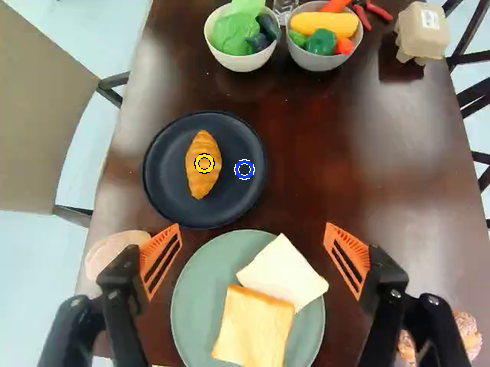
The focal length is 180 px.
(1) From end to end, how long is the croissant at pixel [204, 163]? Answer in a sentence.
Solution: I'd put the croissant at pixel [204, 163] at 136 mm.
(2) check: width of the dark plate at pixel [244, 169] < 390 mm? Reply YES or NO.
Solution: YES
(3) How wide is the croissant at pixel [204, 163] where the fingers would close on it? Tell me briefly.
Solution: Approximately 67 mm.
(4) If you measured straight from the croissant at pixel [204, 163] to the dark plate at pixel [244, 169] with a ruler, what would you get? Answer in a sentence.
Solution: The distance is about 84 mm.
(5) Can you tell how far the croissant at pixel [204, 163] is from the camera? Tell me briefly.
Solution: Roughly 342 mm from the viewpoint.
